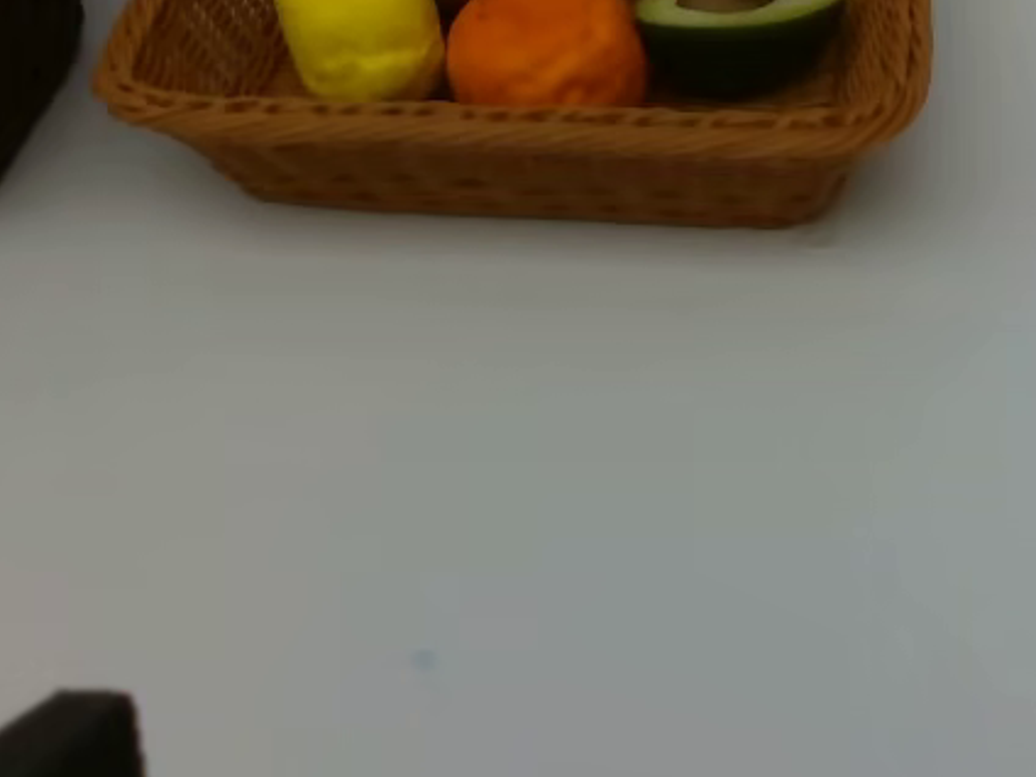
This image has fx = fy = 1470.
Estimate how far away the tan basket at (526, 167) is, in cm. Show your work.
Real size ≈ 29.6 cm
Opposite edges: (119, 21), (933, 38)
Size in the image = √((933 − 119)² + (38 − 21)²) = 814 px
Depth = focal length × real size ÷ size in the image = 1470 × 29.6 ÷ 814 = 53.5 cm
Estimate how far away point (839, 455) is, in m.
0.486
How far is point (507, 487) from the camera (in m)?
0.483
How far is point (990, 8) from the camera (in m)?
0.657
